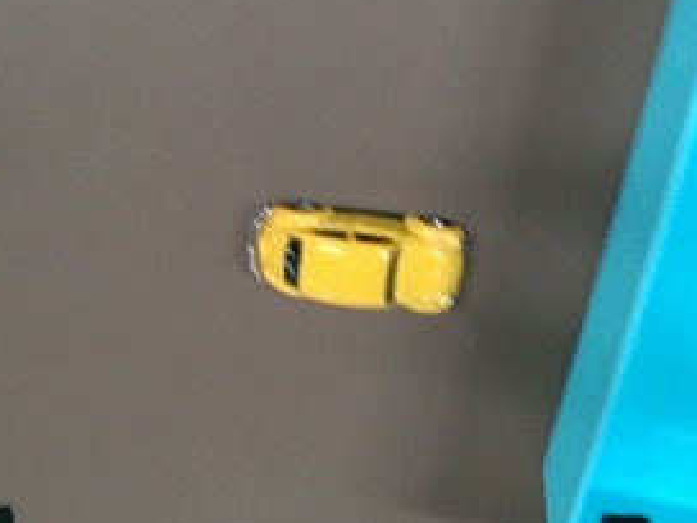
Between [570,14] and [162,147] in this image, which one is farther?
[162,147]

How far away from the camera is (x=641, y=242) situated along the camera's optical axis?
1.408ft

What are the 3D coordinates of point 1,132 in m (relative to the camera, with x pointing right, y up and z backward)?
(-0.179, 0.068, -0.515)

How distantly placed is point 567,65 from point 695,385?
7.61 inches

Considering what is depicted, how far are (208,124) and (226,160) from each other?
2.1cm

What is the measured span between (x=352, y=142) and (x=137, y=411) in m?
0.198

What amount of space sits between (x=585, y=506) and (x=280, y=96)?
278 millimetres

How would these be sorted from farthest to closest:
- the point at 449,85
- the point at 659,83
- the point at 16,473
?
the point at 16,473
the point at 449,85
the point at 659,83

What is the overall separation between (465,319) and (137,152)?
7.68 inches

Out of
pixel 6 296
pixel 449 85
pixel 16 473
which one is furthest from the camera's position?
pixel 16 473

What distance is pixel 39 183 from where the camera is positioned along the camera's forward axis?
52.4 cm

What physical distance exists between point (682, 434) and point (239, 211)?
10.81 inches

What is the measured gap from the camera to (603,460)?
565 mm

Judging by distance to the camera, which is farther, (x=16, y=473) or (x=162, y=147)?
(x=16, y=473)

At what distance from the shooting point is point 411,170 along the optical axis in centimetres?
51.2

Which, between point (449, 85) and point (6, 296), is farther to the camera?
point (6, 296)

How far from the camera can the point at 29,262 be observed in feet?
1.774

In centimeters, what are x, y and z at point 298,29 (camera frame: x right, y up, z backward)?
(-2.5, 11.6, -48.8)

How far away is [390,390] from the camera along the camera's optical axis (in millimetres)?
558

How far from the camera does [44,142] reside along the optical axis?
516mm

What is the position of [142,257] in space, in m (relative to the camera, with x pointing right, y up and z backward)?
(-0.110, 0.003, -0.537)

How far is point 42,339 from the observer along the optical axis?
1.827 ft

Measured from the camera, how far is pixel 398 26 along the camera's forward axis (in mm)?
485
